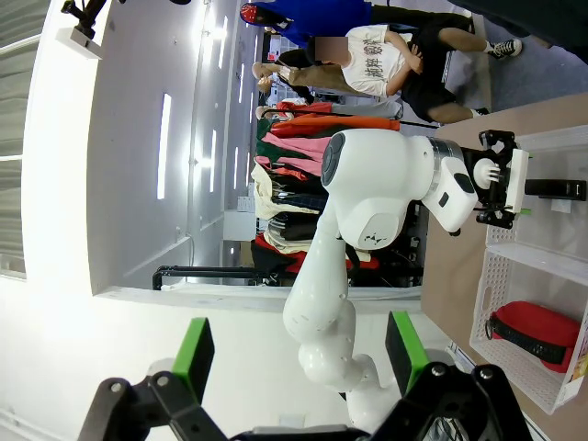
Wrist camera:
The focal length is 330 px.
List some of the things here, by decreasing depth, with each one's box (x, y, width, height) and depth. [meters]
- pink garment: [255, 156, 67, 20]; 1.810 m
- orange garment: [272, 114, 128, 23]; 1.801 m
- pink garment: [262, 132, 69, 31]; 1.784 m
- white plastic basket: [470, 126, 118, 288]; 0.442 m
- red pouch: [486, 301, 95, 72]; 0.387 m

